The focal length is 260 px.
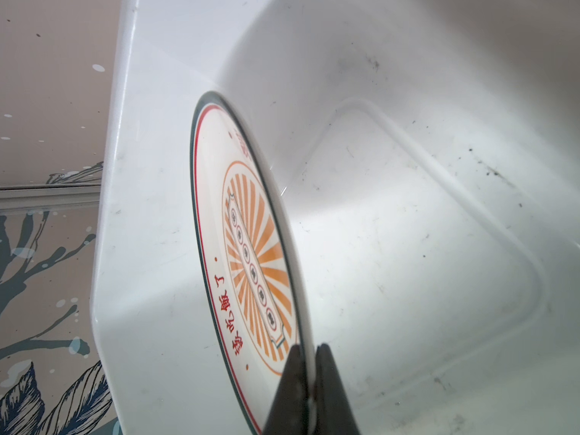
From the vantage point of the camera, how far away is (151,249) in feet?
0.938

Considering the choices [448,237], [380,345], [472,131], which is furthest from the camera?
[380,345]

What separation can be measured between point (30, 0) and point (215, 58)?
17.3 centimetres

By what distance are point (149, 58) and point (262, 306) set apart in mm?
144

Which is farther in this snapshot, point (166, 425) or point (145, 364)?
point (145, 364)

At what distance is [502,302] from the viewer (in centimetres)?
15.6

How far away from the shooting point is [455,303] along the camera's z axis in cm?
17.5

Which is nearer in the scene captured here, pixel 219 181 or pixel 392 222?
pixel 219 181

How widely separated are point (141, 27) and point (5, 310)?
2.112 ft

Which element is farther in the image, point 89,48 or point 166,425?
point 166,425

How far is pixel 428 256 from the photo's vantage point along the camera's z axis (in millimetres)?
183

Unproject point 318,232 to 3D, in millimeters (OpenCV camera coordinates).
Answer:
(29, 13, 252)

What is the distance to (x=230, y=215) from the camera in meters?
0.166

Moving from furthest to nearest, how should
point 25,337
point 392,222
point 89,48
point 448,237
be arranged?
1. point 25,337
2. point 89,48
3. point 392,222
4. point 448,237

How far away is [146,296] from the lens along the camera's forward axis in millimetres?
343

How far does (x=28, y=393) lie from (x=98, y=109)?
52.5 cm

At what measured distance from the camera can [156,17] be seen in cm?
13.0

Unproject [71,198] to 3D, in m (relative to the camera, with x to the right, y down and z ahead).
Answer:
(-0.467, -0.041, 0.594)

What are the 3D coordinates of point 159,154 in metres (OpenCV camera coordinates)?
(-0.095, -0.044, 0.198)

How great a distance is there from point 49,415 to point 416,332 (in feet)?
2.308

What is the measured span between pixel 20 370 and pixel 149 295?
402mm

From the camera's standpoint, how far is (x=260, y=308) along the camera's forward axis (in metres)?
0.158

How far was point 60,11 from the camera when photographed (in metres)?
0.217
